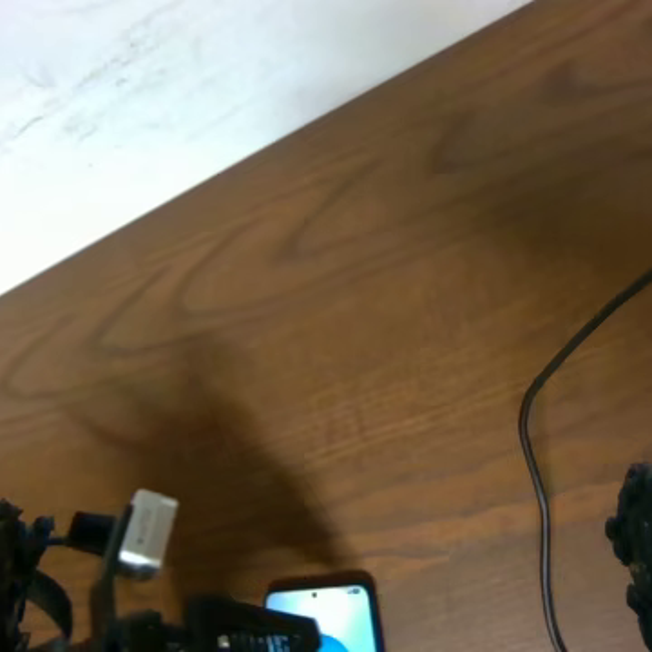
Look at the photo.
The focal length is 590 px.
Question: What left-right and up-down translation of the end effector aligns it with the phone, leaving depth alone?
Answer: Right by 2.1 cm; down by 23.5 cm.

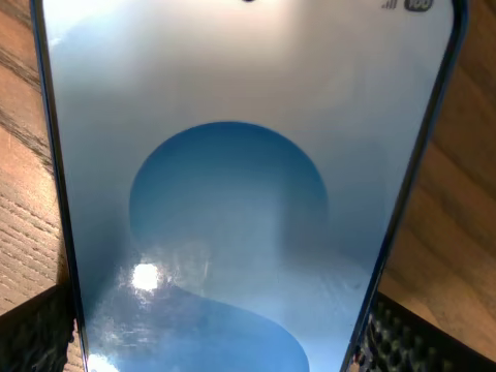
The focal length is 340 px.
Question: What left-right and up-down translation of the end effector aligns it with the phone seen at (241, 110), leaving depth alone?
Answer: Right by 0.6 cm; up by 5.6 cm.

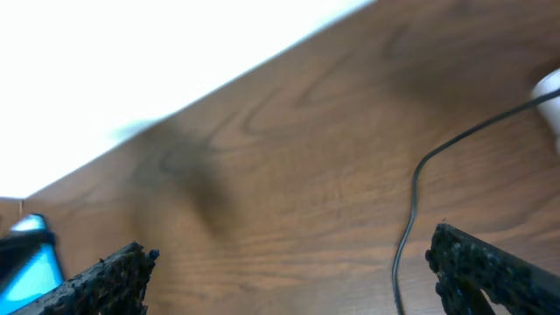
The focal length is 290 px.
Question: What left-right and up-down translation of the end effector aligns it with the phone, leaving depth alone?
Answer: Left by 22.1 cm; down by 13.9 cm.

